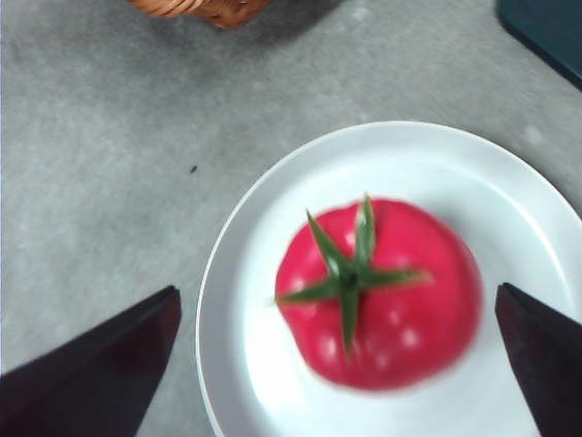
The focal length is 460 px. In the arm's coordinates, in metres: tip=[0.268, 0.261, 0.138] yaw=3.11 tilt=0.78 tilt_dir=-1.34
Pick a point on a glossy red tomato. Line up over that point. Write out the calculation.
Glossy red tomato: at (416, 323)
Where the gripper would land: (371, 318)
Error right in the picture ≈ 0.015 m
Error up in the picture ≈ -0.002 m
Picture right, in the arm's axes = (cos(yaw), sin(yaw)) = (cos(3.11), sin(3.11)) = (-1.000, 0.032)
Picture up, in the arm's axes = (-sin(yaw), cos(yaw)) = (-0.032, -1.000)
Move = error right × picture right + error up × picture up = 0.015 × (-1.000, 0.032) + (-0.002) × (-0.032, -1.000) = (-0.015, 0.002) m
Goal = tip + move = (0.268, 0.261) + (-0.015, 0.002) = (0.253, 0.263) m
Distance to move = √((-0.015)² + 0.002²) = 0.015 m
Lined up before the move (within 0.02 m)? 0.015 < 0.02, so yes
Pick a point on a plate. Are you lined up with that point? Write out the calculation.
Plate: at (526, 236)
Where the gripper would land: (371, 318)
Error right in the picture ≈ 0.064 m
Error up in the picture ≈ 0.042 m
Picture right, in the arm's axes = (cos(yaw), sin(yaw)) = (cos(3.11), sin(3.11)) = (-1.000, 0.032)
Picture up, in the arm's axes = (-sin(yaw), cos(yaw)) = (-0.032, -1.000)
Move = error right × picture right + error up × picture up = 0.064 × (-1.000, 0.032) + 0.042 × (-0.032, -1.000) = (-0.065, -0.040) m
Goal = tip + move = (0.268, 0.261) + (-0.065, -0.040) = (0.203, 0.221) m
Distance to move = √((-0.065)² + (-0.040)²) = 0.076 m
Lined up (within 0.02 m)? 0.076 ≥ 0.02, so no
